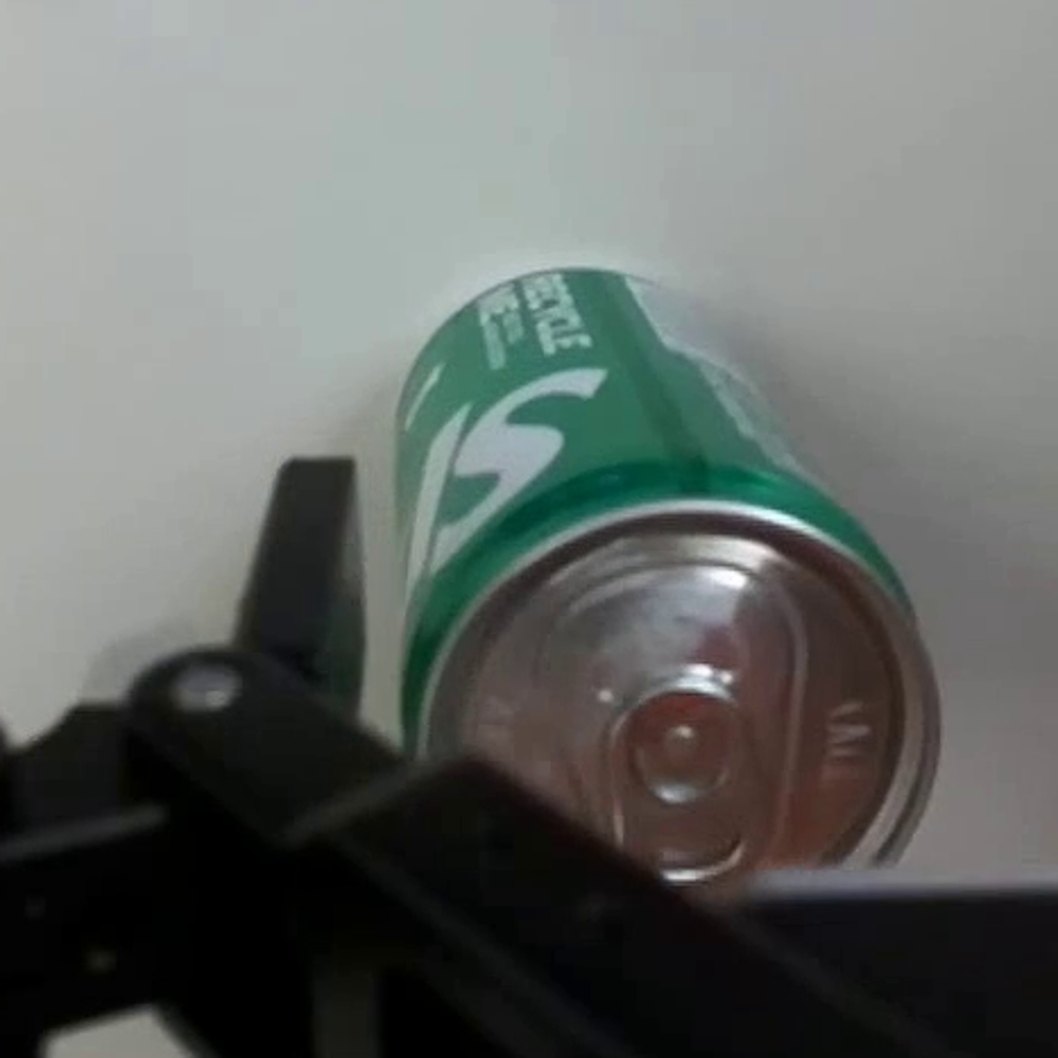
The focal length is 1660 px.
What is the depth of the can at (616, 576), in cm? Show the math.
Actual size ~ 5.5 cm
Edge pixels: (407, 579), (899, 573)
Size in the image = sqrt((899 - 407)**2 + (579 - 573)**2) = 492 px
Distance = focal length * actual size / size in the image = 1660 * 5.5 / 492 = 18.6 cm
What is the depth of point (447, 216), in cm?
26.6
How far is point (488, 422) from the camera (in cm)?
21.2
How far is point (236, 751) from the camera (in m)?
0.109
